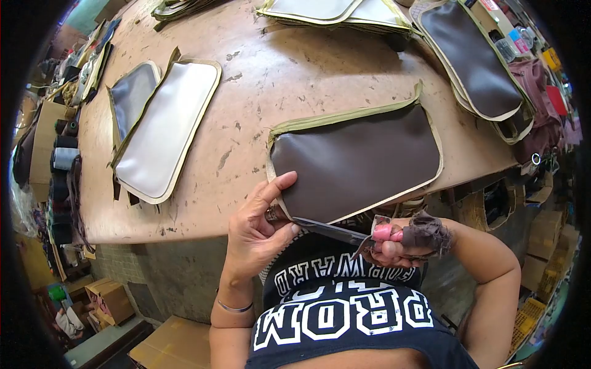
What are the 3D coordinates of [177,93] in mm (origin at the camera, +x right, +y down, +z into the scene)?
(-183, -140, 214)

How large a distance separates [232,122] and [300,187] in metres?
0.127

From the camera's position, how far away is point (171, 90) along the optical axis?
0.211 meters

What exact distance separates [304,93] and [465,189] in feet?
3.298

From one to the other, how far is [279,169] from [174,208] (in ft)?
0.566

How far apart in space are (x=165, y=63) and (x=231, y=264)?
0.318 metres

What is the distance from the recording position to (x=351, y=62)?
0.213 metres

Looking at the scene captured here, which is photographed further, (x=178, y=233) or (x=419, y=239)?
(x=178, y=233)

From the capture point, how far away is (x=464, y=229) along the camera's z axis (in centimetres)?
16.1

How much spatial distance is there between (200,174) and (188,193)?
3.3 centimetres

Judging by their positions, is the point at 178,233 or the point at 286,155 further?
the point at 178,233

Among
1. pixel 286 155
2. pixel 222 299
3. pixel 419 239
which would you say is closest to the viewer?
pixel 419 239

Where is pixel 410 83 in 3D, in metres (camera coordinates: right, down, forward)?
(0.162, -0.150, 0.209)

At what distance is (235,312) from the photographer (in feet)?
0.724

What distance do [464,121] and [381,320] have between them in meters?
0.310

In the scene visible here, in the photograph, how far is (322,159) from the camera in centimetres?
19.3

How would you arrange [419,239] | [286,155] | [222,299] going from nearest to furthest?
1. [419,239]
2. [286,155]
3. [222,299]

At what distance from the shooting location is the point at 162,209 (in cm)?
23.0

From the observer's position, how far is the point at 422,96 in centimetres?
21.0

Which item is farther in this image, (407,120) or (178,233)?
(178,233)

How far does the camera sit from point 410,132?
0.201 meters

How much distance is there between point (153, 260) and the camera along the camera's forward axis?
3.374ft

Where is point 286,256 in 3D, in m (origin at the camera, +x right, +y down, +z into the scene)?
(-0.024, 0.127, 0.330)
